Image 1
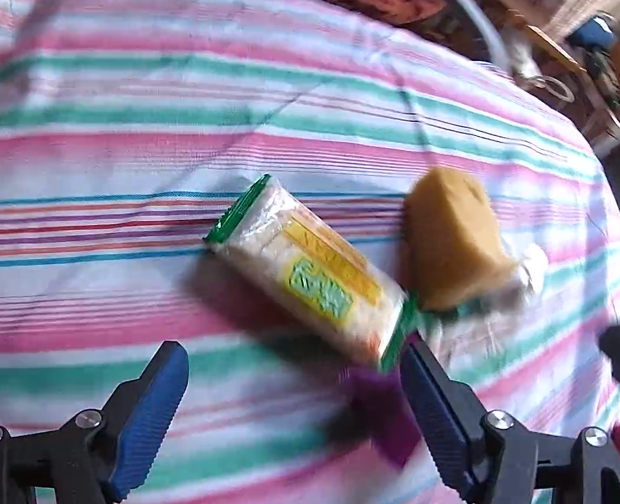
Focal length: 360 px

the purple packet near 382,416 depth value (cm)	16.1
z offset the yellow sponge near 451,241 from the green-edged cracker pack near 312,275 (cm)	2.5
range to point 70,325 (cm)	12.9
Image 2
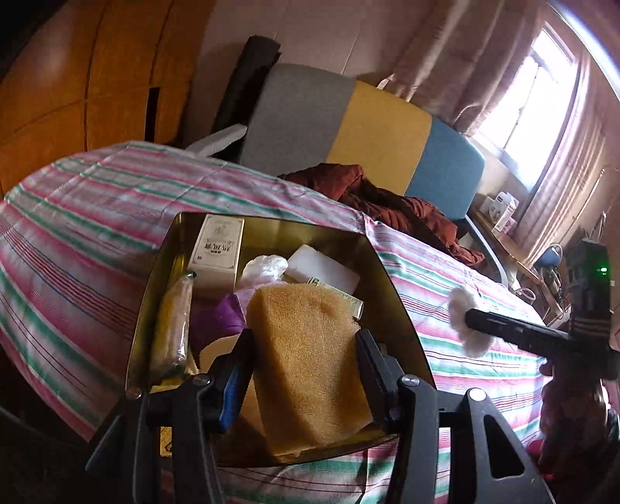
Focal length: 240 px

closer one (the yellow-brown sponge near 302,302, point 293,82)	yellow-brown sponge near 302,302
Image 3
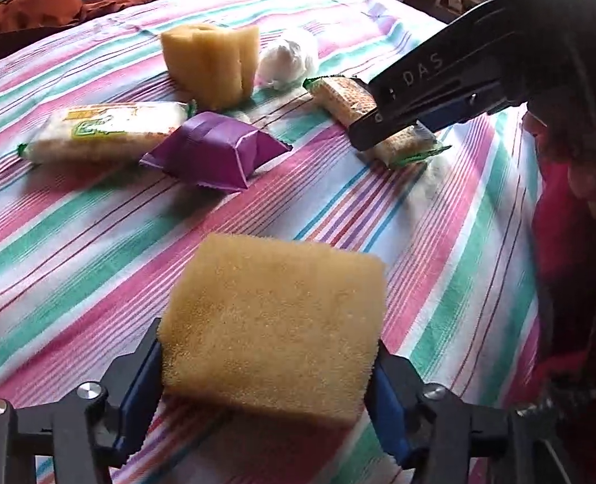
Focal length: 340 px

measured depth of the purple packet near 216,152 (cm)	15.1
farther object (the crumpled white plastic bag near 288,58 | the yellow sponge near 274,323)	crumpled white plastic bag
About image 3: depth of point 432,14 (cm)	207.8
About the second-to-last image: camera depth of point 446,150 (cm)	86.1
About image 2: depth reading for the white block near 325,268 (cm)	32.5
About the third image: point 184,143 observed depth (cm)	15.2
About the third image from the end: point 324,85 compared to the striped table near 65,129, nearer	striped table near 65,129
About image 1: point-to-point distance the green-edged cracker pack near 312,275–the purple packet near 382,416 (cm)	7.7
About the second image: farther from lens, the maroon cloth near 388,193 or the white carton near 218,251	maroon cloth
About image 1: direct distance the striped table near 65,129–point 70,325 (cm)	10.5
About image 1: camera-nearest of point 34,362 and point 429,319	point 34,362
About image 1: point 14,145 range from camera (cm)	13.9
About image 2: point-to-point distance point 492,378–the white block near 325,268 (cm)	37.0
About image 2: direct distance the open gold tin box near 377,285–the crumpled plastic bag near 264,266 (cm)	15.4
